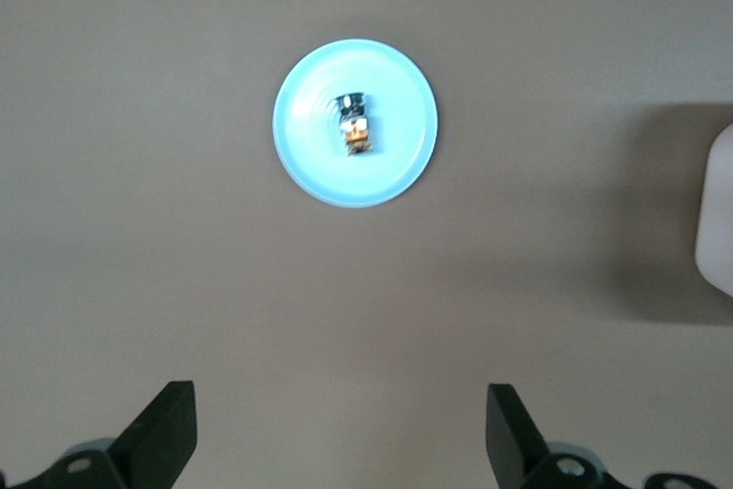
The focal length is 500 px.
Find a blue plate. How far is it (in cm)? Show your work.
Position in the image: (349, 65)
Edge pixels: (355, 40), (355, 207)
Apparent size = 207 - 40 = 167 px
True size ~ 18.6 cm
Distance from the camera = focal length * true size / apparent size = 500 * 18.6 / 167 = 55.7 cm
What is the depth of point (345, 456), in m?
0.649
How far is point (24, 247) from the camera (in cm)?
62.4
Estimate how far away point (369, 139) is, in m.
0.567
